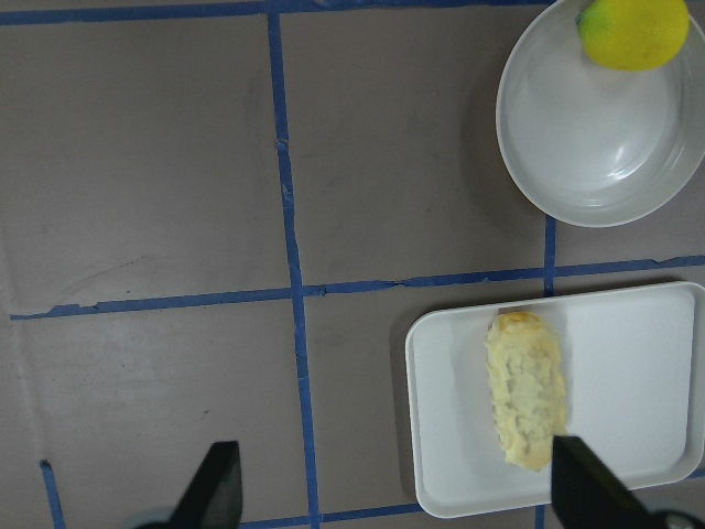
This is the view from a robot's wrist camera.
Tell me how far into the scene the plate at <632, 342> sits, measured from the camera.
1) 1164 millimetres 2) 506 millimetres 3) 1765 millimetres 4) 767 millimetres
2
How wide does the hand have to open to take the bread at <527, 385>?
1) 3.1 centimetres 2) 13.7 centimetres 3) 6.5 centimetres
3
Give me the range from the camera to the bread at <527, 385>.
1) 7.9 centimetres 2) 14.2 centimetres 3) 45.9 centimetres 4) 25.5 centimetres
3
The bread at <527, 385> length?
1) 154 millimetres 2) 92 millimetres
1
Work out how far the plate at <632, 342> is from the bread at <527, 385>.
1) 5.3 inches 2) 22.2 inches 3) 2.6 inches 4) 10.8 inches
1
